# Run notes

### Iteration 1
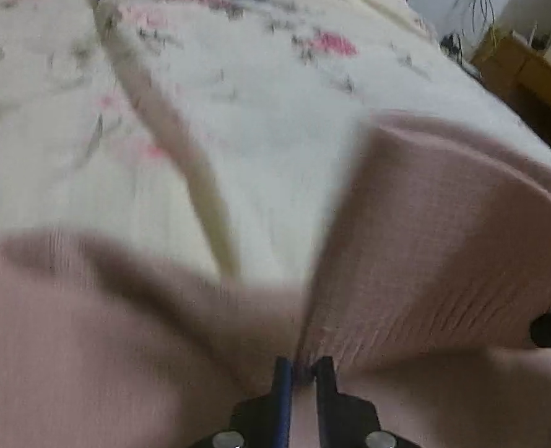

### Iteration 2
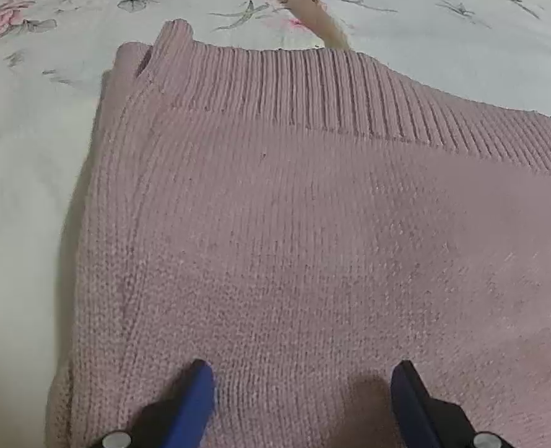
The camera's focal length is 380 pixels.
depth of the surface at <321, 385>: 4.3 in.
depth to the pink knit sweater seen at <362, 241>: 5.7 in.
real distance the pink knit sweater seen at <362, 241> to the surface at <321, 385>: 2.3 in.
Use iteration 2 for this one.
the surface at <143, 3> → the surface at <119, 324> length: 12.3 in.
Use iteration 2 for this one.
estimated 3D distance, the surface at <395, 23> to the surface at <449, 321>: 13.9 in.
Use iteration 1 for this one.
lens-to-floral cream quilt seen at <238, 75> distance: 15.9 in.
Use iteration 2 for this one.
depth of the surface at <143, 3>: 11.6 in.
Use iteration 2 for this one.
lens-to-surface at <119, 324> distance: 4.2 in.
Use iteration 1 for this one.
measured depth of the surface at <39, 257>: 6.0 in.
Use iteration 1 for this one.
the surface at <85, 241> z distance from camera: 6.8 in.
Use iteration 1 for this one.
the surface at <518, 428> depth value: 6.3 in.
